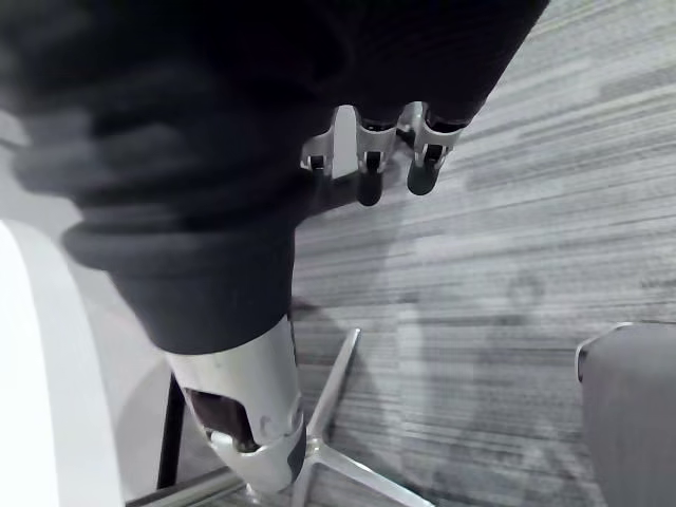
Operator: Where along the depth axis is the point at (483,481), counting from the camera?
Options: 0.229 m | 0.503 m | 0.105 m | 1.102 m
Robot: 0.503 m
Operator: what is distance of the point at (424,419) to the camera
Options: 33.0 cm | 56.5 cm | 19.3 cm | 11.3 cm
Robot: 56.5 cm
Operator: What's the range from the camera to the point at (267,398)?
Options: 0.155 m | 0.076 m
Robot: 0.076 m
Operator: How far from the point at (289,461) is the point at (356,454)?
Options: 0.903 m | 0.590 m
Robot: 0.590 m
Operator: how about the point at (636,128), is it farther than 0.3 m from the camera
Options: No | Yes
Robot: Yes
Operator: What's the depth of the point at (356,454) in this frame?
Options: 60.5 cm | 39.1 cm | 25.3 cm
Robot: 60.5 cm
